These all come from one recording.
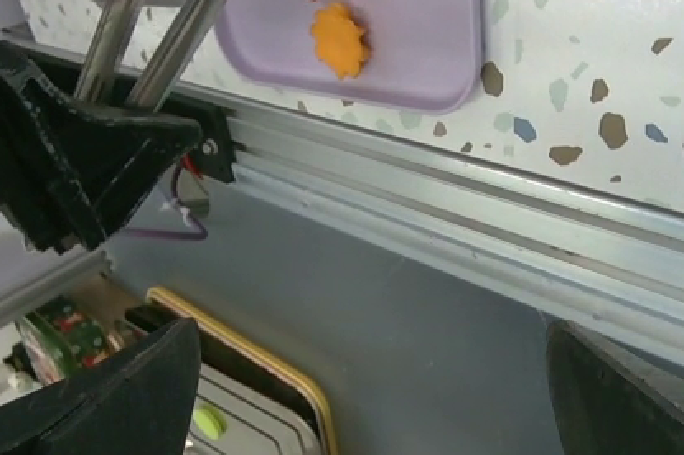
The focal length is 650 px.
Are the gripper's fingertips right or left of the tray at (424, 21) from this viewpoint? left
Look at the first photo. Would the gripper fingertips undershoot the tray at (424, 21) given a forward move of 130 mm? yep
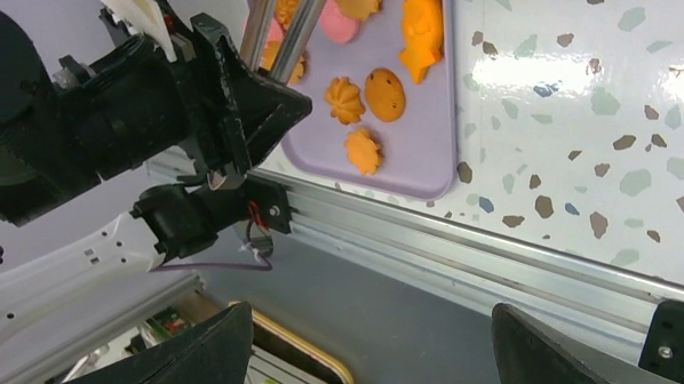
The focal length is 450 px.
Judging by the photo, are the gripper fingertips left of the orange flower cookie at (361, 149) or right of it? right
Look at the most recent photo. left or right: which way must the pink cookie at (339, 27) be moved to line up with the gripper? right
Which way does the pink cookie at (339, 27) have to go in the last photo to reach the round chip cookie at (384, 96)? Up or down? down
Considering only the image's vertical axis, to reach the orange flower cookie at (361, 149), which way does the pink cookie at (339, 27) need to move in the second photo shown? down
